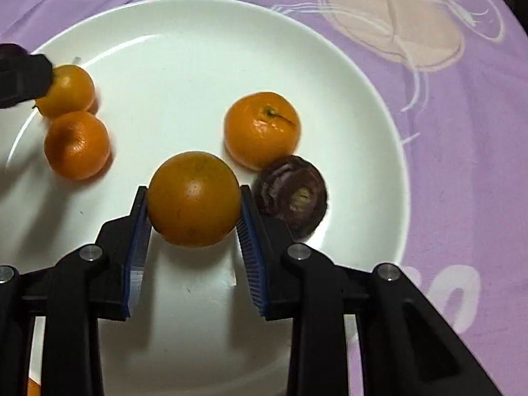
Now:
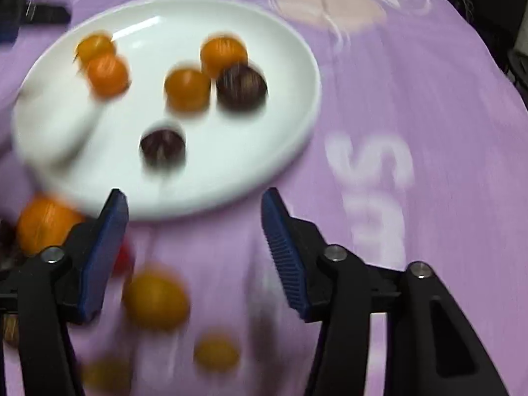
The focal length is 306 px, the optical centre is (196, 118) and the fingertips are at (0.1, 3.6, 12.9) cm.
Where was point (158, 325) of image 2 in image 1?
out of view
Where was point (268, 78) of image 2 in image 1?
[325, 167]
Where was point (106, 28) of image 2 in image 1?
[84, 51]
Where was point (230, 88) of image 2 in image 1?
[273, 208]
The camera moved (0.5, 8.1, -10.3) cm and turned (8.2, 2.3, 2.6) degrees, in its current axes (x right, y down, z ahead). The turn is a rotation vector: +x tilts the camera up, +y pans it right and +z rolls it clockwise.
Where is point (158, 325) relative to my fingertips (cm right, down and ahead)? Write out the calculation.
In image 1: out of view, so can't triangulate
Depth ~ 12.8 cm
Right of the camera ~ -1.9 cm
Down from the camera ~ 10.5 cm
From the fingertips = (right, down, depth) - fingertips = (-1.9, 10.5, 12.8) - (0.1, 3.6, 12.9) = (-2.0, 6.9, -0.1) cm
Would closing now pinch that exact spot? no
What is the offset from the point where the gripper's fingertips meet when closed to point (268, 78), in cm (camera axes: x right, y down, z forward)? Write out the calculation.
In image 1: (325, 167)
Lens distortion: small
Corrected for the turn = (325, 167) rotated by (-8.2, -2.3, -2.6) degrees = (318, 206)
Shift in y = 206 - 78 = 128 px
Pixels from centre = 206 - 118 = 88 px
Depth = (focal length * move down - pixels from centre * move ahead) / shift = (306 * 8.1 - 88 * (-10.3)) / 128 = (2478.6 - (-906.4)) / 128 = 3385 / 128 = 26.4 cm
Right of the camera ~ 6.4 cm
Down from the camera ~ -3.6 cm
From the fingertips = (right, down, depth) - fingertips = (6.4, -3.6, 26.4) - (0.1, 3.6, 12.9) = (6.3, -7.2, 13.5) cm
Would closing now pinch that exact spot? no
